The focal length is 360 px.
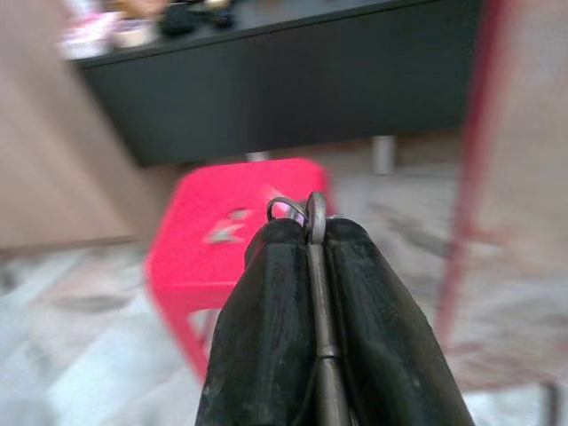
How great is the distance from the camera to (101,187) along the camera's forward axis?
963mm

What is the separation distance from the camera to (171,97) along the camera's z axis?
36.40 inches

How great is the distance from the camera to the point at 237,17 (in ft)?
2.921

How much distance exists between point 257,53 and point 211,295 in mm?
600

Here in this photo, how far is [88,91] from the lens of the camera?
92.6cm

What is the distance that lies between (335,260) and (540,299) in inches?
15.37

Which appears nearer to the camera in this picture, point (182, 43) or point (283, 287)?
point (283, 287)

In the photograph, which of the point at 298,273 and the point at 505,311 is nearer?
the point at 298,273

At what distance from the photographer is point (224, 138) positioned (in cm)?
100.5

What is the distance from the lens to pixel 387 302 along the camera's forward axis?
2.44 inches

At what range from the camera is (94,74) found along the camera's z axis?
0.893m

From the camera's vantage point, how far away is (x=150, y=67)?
0.875 meters

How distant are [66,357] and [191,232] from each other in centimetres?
68.1

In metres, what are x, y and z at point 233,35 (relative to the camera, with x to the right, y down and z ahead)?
(-0.118, -0.392, 0.829)

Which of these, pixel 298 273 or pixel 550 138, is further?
pixel 550 138

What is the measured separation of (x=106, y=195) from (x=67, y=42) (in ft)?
1.253

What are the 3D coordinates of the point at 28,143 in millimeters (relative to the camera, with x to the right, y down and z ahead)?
(-607, -149, 853)

